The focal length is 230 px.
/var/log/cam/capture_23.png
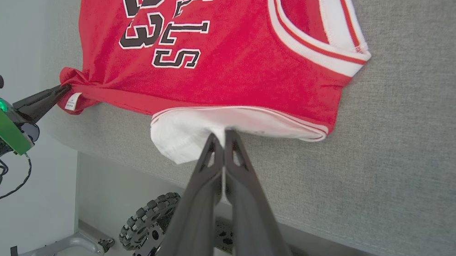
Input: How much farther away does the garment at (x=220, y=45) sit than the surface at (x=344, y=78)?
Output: 0.052 m
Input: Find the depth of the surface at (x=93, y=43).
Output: 0.327 m
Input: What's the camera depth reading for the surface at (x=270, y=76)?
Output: 0.216 m
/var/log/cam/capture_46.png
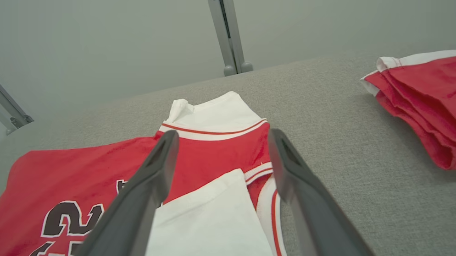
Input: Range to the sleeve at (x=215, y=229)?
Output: 0.212 m
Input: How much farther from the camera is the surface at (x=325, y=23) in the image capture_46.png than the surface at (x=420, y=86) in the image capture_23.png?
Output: 0.573 m
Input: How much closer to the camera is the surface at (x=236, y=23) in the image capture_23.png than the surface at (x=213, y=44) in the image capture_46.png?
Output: 0.571 m
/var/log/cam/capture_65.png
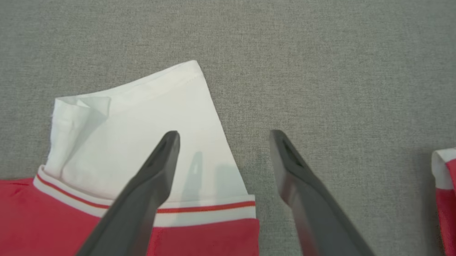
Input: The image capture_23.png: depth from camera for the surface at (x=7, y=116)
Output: 0.277 m
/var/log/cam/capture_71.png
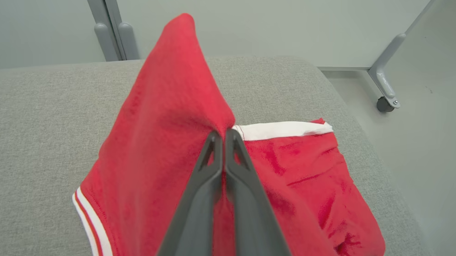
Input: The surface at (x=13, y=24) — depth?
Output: 0.562 m
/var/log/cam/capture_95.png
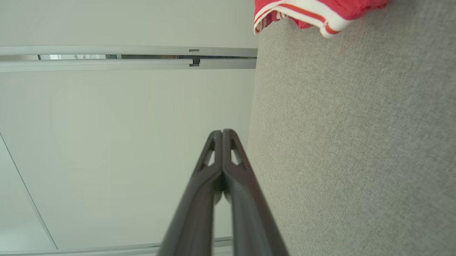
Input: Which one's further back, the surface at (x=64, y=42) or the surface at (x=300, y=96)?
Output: the surface at (x=64, y=42)
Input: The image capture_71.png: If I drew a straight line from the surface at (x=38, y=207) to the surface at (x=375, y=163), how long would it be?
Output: 0.426 m
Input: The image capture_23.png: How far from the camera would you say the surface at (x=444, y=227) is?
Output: 0.170 m
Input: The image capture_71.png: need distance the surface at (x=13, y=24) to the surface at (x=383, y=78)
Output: 1.244 m
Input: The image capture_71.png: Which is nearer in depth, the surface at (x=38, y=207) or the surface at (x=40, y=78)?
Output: the surface at (x=38, y=207)
